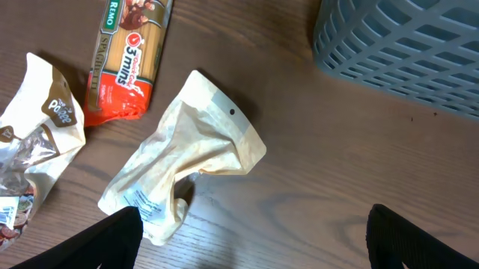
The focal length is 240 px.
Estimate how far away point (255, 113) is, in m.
0.35
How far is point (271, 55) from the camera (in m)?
0.35
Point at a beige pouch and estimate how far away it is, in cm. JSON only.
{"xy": [187, 168], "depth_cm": 28.6}
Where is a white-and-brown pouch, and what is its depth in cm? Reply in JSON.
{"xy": [37, 134], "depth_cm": 28.8}
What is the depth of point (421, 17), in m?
0.15
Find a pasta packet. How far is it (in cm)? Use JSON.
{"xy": [123, 60], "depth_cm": 30.7}
